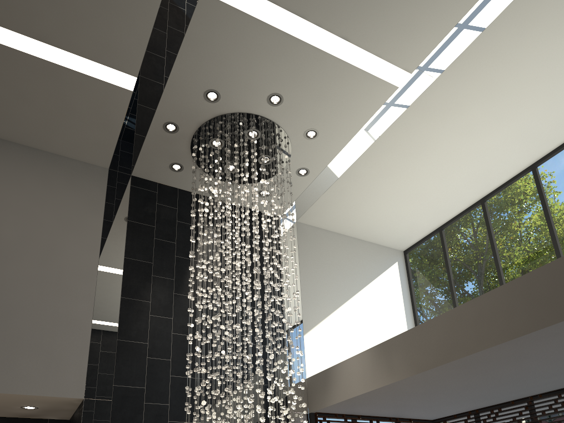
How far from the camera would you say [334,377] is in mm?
5912

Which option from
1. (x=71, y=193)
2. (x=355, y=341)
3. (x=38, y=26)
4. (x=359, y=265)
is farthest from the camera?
(x=359, y=265)

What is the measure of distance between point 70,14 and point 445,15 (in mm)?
3564

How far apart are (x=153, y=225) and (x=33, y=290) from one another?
1.78m

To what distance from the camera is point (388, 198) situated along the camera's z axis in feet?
24.9

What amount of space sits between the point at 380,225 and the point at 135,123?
417cm

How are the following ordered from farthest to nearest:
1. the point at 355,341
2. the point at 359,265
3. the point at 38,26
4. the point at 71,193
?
the point at 359,265 > the point at 355,341 > the point at 71,193 > the point at 38,26

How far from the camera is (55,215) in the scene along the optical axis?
237 inches

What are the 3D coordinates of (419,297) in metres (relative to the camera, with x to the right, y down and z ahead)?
(2.40, 1.47, 8.26)

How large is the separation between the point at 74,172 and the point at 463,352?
5.20m

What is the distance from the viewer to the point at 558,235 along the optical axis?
6373 millimetres

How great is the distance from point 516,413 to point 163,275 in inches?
199

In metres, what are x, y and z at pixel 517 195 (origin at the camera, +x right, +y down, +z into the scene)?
(3.39, -0.20, 7.15)

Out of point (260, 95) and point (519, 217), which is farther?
point (519, 217)

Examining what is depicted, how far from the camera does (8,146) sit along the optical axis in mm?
6221

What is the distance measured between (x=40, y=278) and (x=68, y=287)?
312mm

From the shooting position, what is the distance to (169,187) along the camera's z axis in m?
7.10

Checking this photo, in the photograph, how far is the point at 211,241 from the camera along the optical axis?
5379 millimetres

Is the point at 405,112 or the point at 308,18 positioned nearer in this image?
the point at 308,18

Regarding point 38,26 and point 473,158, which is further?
point 473,158

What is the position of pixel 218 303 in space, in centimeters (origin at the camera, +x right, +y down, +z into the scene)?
(-65, 94, 487)

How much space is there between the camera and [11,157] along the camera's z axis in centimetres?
617

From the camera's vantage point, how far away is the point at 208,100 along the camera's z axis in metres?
5.91
